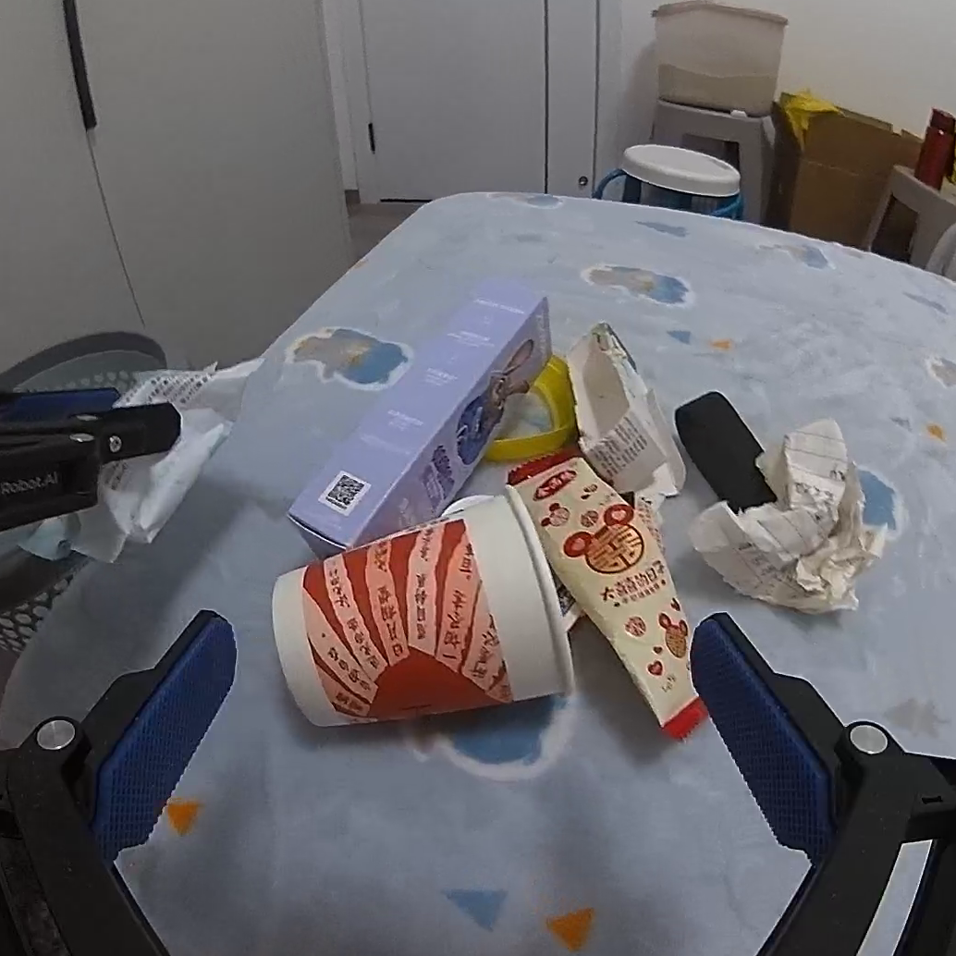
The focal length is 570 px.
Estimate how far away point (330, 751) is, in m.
0.17
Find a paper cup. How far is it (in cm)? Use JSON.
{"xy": [441, 616], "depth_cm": 14.9}
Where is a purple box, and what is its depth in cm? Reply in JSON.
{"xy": [415, 449], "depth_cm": 21.1}
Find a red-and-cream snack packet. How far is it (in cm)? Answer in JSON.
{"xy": [605, 549], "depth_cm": 19.7}
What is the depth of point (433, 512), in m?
0.23
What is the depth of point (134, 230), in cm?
55.4
